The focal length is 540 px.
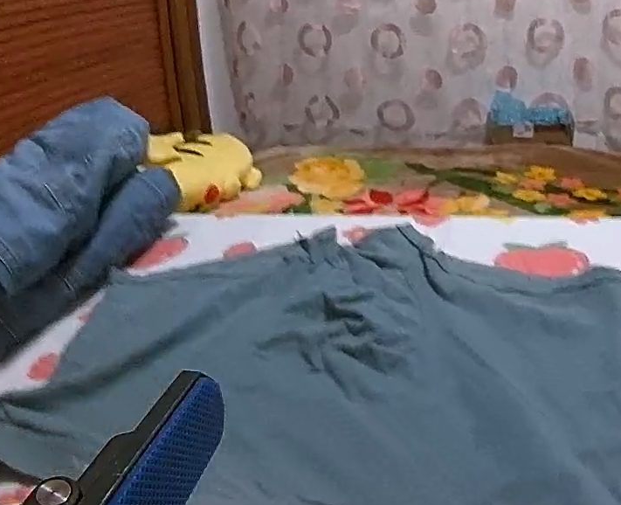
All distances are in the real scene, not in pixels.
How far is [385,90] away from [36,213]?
6.807ft

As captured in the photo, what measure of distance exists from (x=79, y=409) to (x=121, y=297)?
5.95 inches

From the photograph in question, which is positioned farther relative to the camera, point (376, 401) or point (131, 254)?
point (131, 254)

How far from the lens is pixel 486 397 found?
32.2 centimetres

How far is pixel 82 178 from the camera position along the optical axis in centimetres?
52.6

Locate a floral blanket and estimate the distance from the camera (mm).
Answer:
(506,188), 1303 mm

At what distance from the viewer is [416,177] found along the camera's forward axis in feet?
4.530

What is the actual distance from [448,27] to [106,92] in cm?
145.1

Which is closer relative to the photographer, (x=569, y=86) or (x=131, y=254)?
(x=131, y=254)

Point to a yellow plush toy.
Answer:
(204, 170)

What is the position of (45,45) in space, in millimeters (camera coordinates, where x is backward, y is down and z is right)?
(-1095, -434, -607)

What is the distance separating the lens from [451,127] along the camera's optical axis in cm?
232.0

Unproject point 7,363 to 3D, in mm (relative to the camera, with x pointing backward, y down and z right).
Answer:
(-436, 95, -269)

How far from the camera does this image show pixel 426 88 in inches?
90.07

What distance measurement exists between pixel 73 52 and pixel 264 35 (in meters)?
1.417

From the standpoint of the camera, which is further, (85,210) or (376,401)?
(85,210)

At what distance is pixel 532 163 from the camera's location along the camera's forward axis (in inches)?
56.64

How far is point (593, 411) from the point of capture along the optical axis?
0.969 feet

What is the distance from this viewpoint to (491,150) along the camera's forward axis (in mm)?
1559
